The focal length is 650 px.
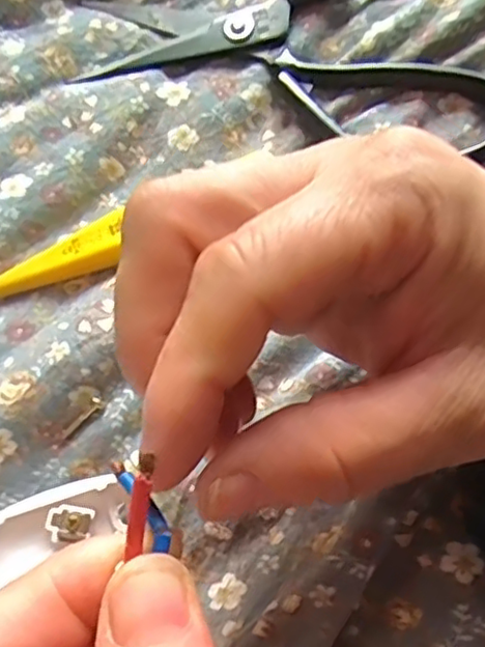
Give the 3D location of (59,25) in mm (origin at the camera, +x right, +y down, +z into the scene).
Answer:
(-75, -123, 280)

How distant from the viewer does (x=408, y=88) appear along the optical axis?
247 millimetres

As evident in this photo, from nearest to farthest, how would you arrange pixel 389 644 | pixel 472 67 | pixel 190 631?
pixel 190 631
pixel 389 644
pixel 472 67

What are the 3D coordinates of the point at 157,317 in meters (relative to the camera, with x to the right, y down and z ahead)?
(-0.017, -0.001, 0.131)

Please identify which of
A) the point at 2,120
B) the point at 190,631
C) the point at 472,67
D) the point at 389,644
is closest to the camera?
the point at 190,631

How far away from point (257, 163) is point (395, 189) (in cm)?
3.3

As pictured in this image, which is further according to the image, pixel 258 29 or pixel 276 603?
pixel 258 29

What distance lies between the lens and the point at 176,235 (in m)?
0.130

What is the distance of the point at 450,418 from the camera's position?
125 millimetres

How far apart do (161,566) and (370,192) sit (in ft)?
0.258

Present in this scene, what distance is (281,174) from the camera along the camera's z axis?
0.138 meters

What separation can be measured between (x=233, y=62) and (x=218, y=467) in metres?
0.191

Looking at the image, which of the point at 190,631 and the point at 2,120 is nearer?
the point at 190,631

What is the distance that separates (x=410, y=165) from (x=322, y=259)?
0.025 meters

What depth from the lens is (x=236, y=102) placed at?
10.18 inches

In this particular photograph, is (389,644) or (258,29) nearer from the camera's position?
(389,644)

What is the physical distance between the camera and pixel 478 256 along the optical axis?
0.122 m

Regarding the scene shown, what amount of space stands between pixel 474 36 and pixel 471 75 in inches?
0.66

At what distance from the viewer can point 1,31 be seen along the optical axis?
278mm

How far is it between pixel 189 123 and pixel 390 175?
0.498 ft

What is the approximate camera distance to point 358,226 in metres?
0.117

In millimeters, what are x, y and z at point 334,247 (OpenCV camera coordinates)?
(17, -14, 117)

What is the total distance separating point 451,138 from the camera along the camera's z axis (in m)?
0.239
